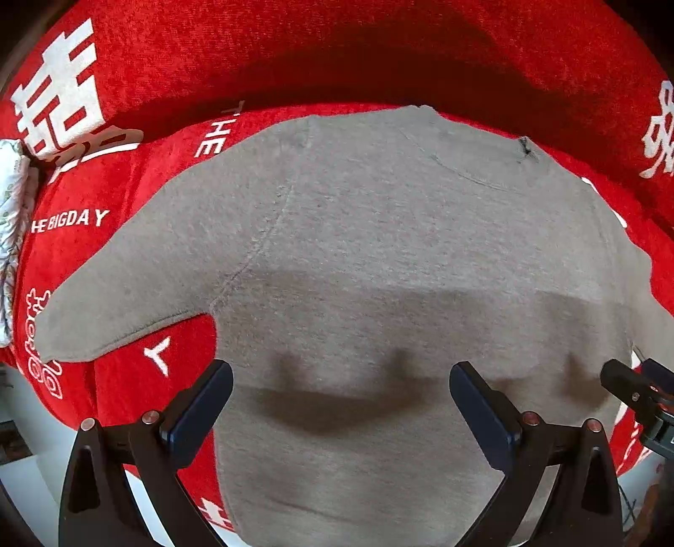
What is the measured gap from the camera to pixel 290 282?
0.179 meters

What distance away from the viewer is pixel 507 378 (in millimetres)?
159

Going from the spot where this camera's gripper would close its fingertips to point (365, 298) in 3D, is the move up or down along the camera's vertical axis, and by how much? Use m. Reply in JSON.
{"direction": "up", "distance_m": 0.026}

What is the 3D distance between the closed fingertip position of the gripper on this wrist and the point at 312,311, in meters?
0.051

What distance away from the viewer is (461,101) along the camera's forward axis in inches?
7.65

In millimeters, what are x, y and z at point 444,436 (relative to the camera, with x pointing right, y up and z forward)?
(76, -109, 154)

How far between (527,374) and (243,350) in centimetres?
22.0

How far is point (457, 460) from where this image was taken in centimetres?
14.8

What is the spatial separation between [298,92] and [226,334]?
24.6cm

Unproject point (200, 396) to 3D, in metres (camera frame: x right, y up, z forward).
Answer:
(-0.052, -0.042, 0.082)

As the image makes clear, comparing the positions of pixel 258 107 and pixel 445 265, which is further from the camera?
pixel 258 107

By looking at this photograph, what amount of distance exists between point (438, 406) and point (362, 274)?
0.108 m

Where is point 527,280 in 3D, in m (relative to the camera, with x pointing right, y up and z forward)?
(0.152, 0.005, 0.170)

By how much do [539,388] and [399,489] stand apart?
13.8 cm

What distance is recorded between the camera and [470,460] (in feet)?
0.484

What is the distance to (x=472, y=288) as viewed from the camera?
0.565ft

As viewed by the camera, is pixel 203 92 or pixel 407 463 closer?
pixel 407 463

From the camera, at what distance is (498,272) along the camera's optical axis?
0.173 metres

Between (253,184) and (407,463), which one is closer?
(407,463)

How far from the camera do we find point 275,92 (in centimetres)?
21.5

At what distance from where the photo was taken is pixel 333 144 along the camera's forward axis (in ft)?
0.657

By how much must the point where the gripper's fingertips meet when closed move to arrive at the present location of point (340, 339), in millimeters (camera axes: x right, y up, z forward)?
(1, -1, 41)

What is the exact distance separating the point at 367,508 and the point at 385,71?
37.1cm

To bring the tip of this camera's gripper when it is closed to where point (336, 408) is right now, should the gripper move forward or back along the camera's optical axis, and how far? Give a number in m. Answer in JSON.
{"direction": "forward", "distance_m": 0.033}

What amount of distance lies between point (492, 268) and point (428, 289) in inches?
2.26
